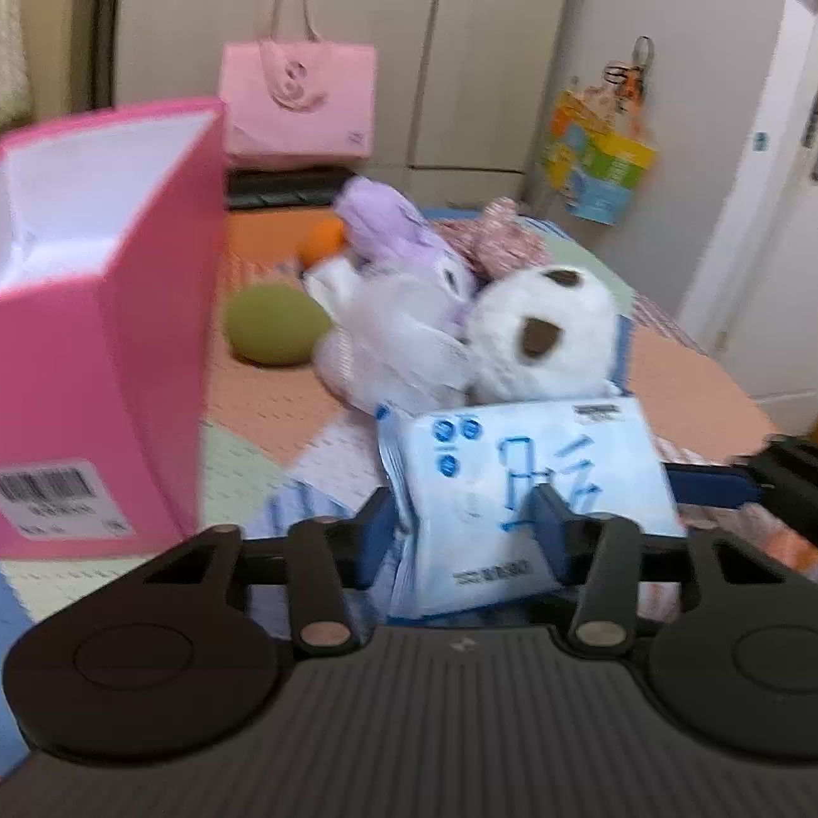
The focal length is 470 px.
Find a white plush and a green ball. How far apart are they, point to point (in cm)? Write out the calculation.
White plush: pixel (515, 308), depth: about 20.0 cm
Green ball: pixel (274, 324), depth: about 21.0 cm
Gap across the image: about 11.2 cm
Depth gap = 21.0 - 20.0 = 1.0 cm
Straight-line distance = sqrt(gap across the image^2 + depth gap^2) = sqrt(11.2^2 + 1.0^2) = 11.2 cm
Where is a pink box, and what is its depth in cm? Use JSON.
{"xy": [89, 225], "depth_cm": 27.2}
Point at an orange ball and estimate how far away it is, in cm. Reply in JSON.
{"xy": [326, 240], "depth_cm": 27.3}
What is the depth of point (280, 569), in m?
0.087
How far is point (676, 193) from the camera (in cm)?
75.8
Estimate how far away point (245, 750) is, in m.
0.035
